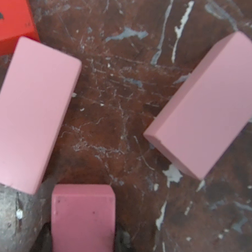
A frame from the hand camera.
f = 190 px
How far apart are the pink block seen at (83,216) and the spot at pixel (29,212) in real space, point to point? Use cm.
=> 3.1
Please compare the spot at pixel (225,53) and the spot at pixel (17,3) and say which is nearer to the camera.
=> spot at pixel (17,3)
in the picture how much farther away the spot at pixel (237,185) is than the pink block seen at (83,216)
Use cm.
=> 3.6
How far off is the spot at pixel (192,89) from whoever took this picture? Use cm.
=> 9.4
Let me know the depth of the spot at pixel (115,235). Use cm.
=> 8.6
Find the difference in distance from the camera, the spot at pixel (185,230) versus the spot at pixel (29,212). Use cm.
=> 2.2
